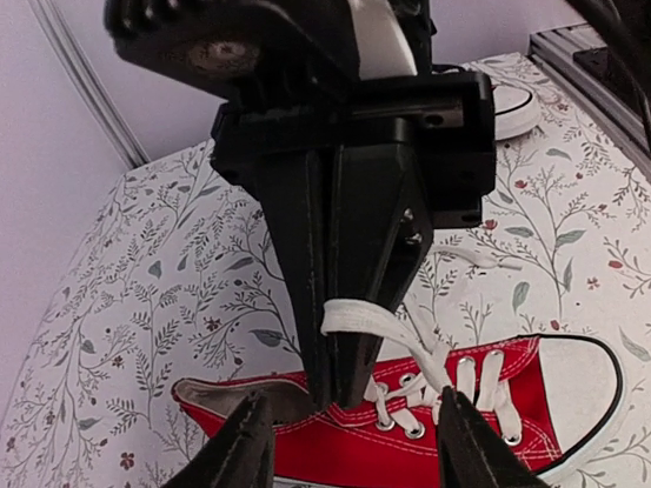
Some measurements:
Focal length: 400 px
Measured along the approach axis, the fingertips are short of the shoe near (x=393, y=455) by 4 cm.
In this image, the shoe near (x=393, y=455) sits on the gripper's right.
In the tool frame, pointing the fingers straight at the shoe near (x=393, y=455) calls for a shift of 2 cm right and 9 cm down.
